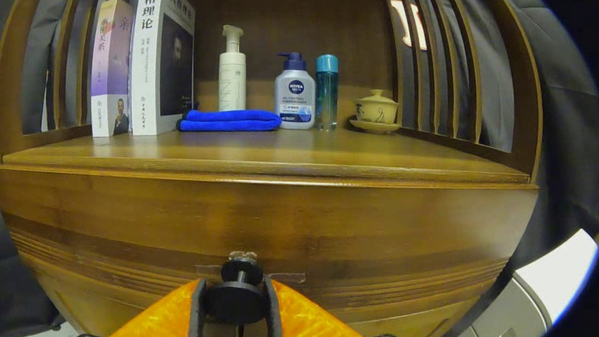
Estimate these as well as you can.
[INFO] measured distance the white pump bottle at x=231, y=73 to the round dark knob at x=238, y=296 (cm): 36.8
[INFO] the round dark knob at x=238, y=296 depth estimate (cm): 11.8
[INFO] camera-to-white pump bottle at x=231, y=73 distance (cm): 37.4
[INFO] the slim teal bottle at x=327, y=91 vs the folded blue cloth at x=231, y=121 farther: slim teal bottle
[INFO] deeper of the spot at x=443, y=282 and the saucer at x=375, y=127: saucer at x=375, y=127
